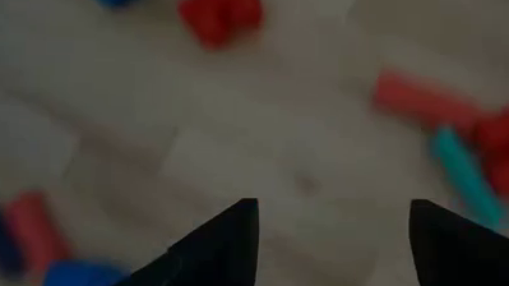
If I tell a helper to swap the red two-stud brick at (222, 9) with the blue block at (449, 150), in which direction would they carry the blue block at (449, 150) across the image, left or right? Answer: left
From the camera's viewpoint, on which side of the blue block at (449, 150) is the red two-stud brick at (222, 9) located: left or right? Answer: left
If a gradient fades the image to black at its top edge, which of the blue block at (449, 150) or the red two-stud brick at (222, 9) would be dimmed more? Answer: the red two-stud brick
